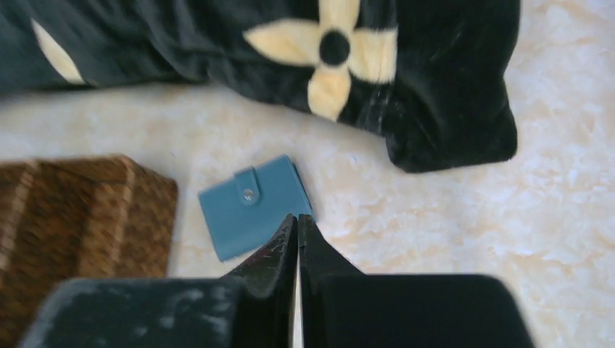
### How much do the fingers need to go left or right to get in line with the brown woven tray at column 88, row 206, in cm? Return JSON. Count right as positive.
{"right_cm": -24.8}

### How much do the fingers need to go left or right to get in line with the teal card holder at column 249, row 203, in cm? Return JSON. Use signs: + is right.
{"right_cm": -5.4}

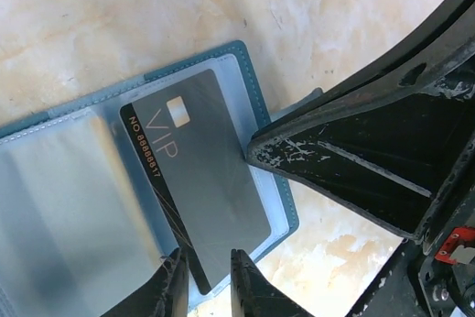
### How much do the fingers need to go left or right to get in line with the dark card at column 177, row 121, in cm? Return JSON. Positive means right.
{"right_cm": -1.3}

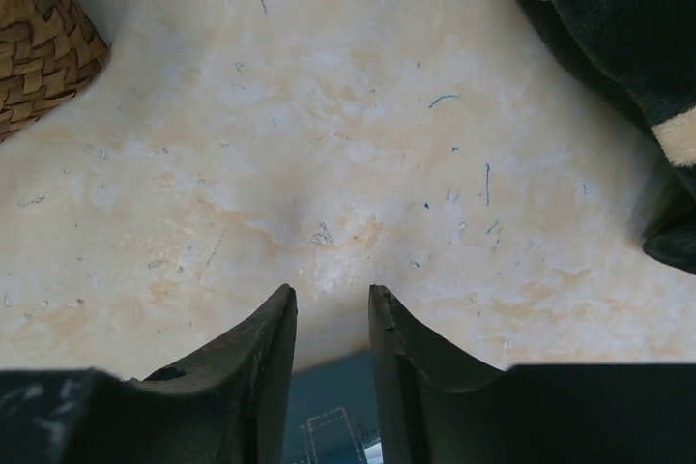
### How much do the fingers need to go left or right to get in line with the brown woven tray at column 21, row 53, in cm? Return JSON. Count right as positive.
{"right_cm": -10.5}

